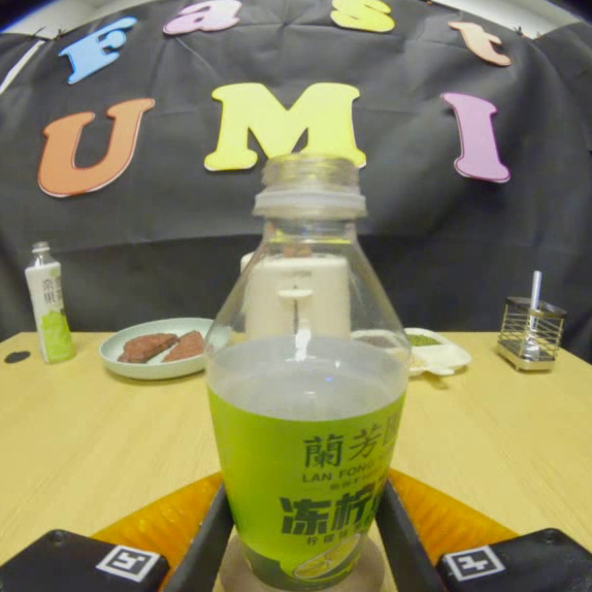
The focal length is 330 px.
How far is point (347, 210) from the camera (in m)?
0.086
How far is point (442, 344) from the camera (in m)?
0.462
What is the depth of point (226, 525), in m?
0.106
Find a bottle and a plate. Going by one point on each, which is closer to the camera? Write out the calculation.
Bottle: at (306, 351), depth ≈ 8.2 cm
Plate: at (178, 325), depth ≈ 53.3 cm
Depths: 8.2 < 53.3
Closer: bottle
